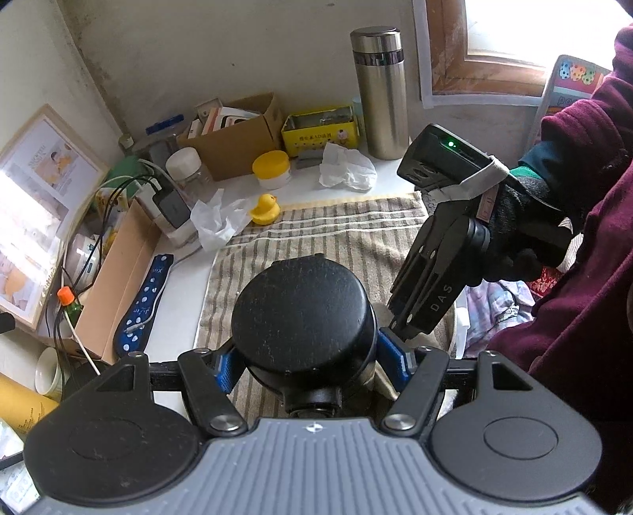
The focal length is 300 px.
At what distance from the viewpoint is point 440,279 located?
0.179 metres

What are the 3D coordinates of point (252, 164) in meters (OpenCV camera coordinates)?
(-0.117, -0.193, 0.548)

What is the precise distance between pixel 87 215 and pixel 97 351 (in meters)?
0.296

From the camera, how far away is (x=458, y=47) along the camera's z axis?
41.9cm

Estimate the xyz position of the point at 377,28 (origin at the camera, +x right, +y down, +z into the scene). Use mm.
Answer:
(101, -370, 350)

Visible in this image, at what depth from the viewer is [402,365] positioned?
9.9 centimetres

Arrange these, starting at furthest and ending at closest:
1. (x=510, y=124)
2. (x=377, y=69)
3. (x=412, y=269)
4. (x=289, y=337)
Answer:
(x=510, y=124) → (x=377, y=69) → (x=412, y=269) → (x=289, y=337)

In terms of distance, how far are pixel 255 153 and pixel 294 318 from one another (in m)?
0.489

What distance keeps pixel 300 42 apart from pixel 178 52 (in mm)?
255

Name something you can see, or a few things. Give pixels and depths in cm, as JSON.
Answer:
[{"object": "yellow duck", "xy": [265, 208], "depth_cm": 45.2}, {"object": "blue power strip", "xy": [144, 300], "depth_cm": 41.8}, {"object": "striped towel", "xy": [356, 237], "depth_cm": 40.5}, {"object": "yellow-lidded jar", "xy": [271, 168], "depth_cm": 50.1}, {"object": "black cylindrical container", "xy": [302, 317], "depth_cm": 10.8}, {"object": "steel flask", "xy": [379, 91], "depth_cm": 40.9}]

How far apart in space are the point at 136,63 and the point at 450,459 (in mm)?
756

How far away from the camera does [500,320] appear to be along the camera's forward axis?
528mm

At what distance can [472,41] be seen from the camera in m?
0.408

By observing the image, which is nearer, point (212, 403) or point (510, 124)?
point (212, 403)

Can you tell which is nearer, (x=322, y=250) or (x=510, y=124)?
(x=322, y=250)

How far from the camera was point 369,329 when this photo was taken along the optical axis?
0.354 ft

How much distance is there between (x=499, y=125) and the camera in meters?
0.543

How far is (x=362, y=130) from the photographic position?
0.533 metres
